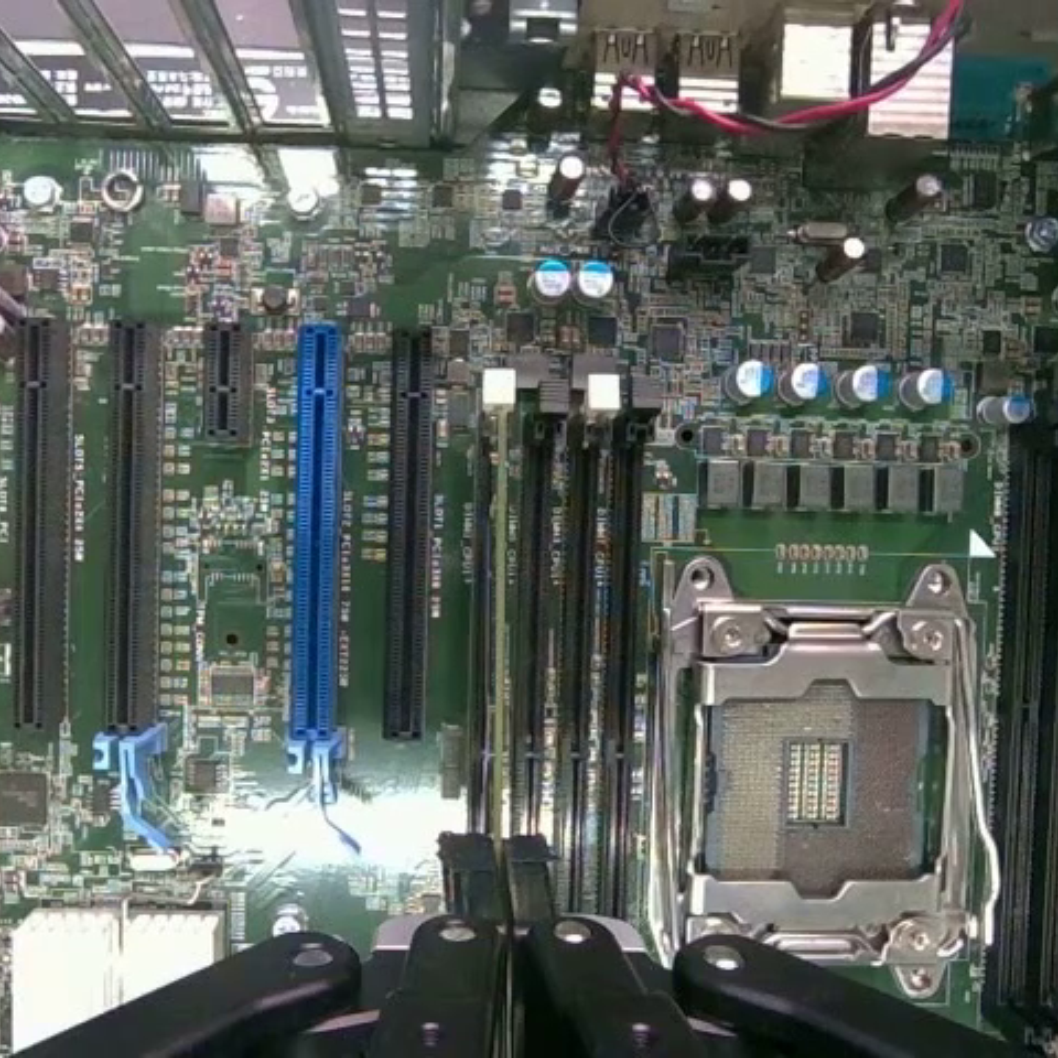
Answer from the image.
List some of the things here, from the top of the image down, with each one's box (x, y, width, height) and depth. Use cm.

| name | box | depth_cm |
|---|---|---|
| black RAM slot | [13, 317, 60, 415] | 19.4 |
| black expansion slot | [106, 322, 57, 408] | 19.3 |
| black RAM slot | [203, 322, 50, 125] | 19.4 |
| blue expansion slot | [287, 324, 57, 450] | 19.5 |
| black RAM slot | [384, 328, 50, 413] | 19.6 |
| silver cylindrical capacitor | [723, 359, 51, 44] | 19.7 |
| silver cylindrical capacitor | [833, 364, 55, 44] | 19.7 |
| silver cylindrical capacitor | [776, 364, 51, 42] | 19.7 |
| silver cylindrical capacitor | [897, 368, 53, 44] | 19.7 |

